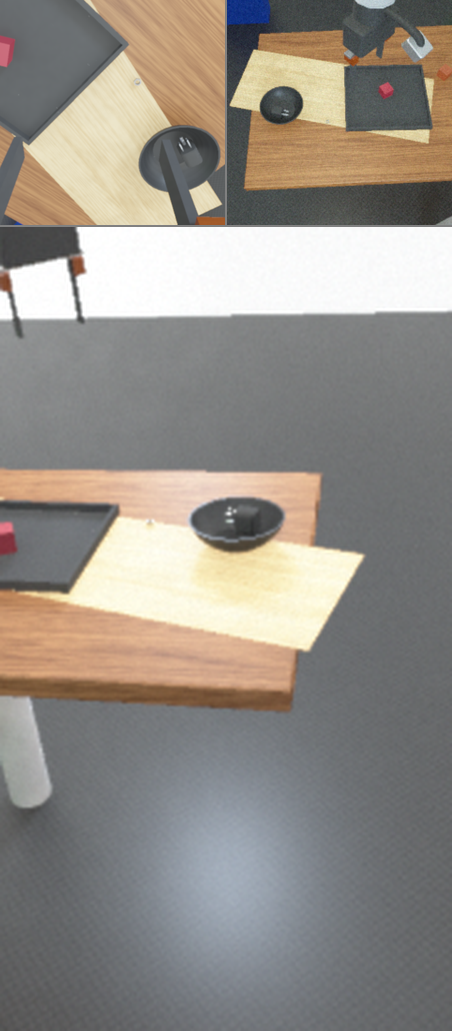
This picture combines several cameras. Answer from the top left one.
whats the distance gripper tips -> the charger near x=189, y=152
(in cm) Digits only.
31.2
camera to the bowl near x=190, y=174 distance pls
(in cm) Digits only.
47.4
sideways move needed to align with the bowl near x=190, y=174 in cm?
right: 15.6
